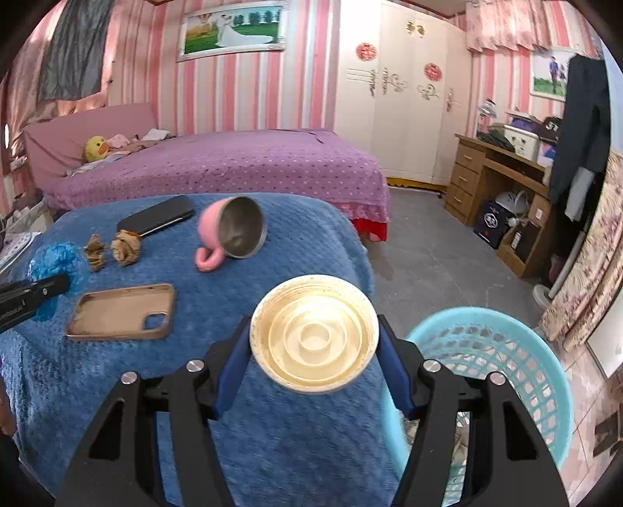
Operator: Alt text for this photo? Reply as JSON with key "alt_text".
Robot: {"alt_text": "A gripper holds a round cream object above a cloth-covered surface in a bedroom."}
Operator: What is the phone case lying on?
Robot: A blue cloth
Operator: how about the purple bed located at <234, 167>, is it farther than 0.5 m from the camera
Return a boolean.
Robot: True
Operator: Between the round lid located at <314, 333> and the spot at pixel <354, 136>, what's closest to the camera?
Robot: round lid located at <314, 333>
Operator: Please tell me the depth of the spot at pixel <443, 247> as seen from the camera. [m] Leave out the unit.
Robot: 1.41
Operator: Depth estimate for the spot at pixel <352, 376>, please. [m] Leave out the unit.
Robot: 0.09
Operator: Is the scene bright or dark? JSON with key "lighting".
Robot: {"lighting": "bright"}
